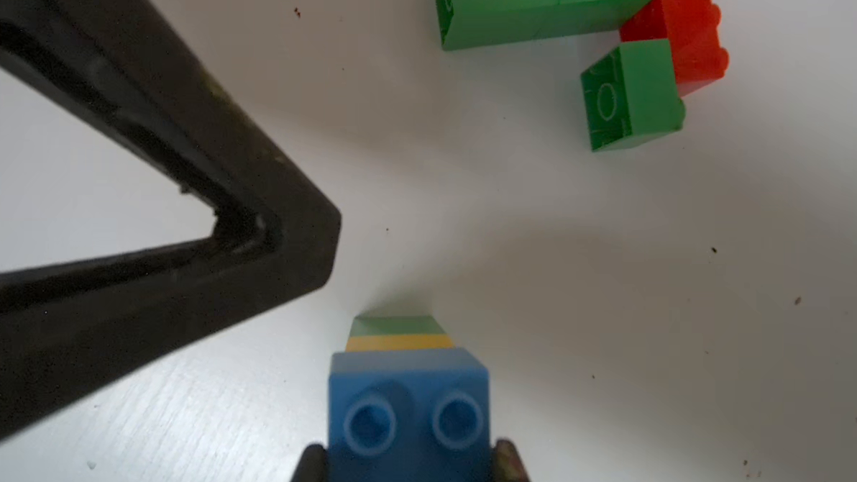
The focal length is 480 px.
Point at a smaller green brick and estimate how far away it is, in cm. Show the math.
Position in the image: (634, 108)
Endpoints: (618, 46), (641, 142)
Span in the image = √((641 - 618)² + (142 - 46)²) = 99 px
Real span ≈ 3.3 cm
Distance = focal length · real span / span in the image = 480 · 3.3 / 99 = 16.0 cm
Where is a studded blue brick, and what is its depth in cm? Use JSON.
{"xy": [409, 399], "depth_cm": 8.7}
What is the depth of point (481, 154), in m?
0.197
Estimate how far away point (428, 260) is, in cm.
19.2
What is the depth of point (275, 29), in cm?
19.3
